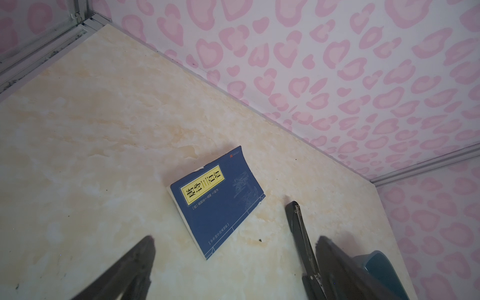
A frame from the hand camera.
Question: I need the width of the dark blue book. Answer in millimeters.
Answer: 125 millimetres.

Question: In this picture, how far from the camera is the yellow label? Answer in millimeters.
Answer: 313 millimetres.

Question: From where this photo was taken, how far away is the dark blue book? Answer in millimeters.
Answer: 324 millimetres.

